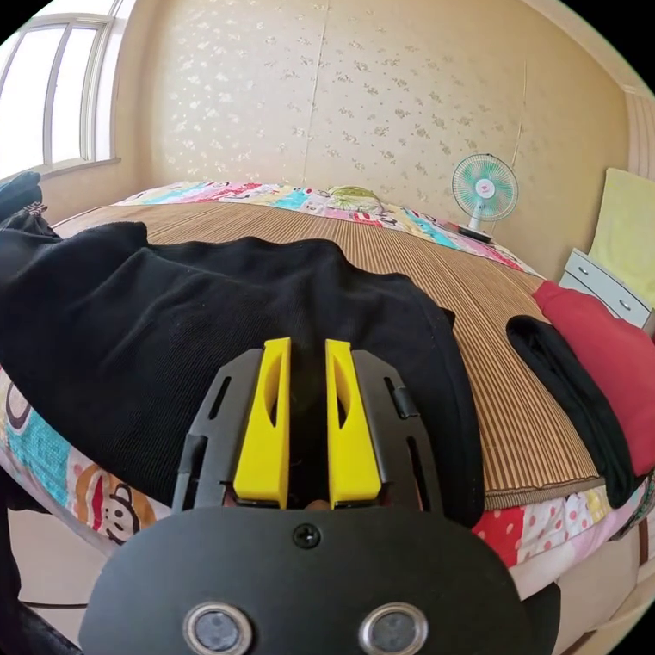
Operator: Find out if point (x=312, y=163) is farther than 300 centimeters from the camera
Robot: no
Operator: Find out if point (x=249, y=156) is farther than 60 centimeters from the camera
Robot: yes
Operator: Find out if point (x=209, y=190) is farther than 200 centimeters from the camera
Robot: no
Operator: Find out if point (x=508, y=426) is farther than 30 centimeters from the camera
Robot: no
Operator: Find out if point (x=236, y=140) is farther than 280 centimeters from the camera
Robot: no
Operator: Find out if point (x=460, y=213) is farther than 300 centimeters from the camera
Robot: no
